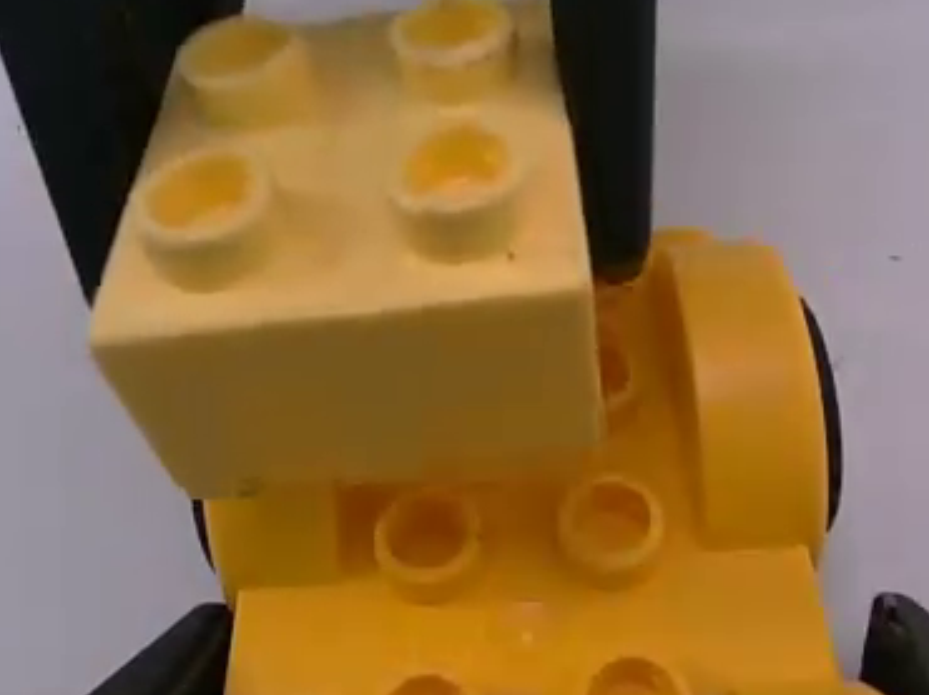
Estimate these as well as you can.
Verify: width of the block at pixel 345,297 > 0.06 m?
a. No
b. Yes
a.
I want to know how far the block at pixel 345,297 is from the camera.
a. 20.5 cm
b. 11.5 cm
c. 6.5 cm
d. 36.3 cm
c.
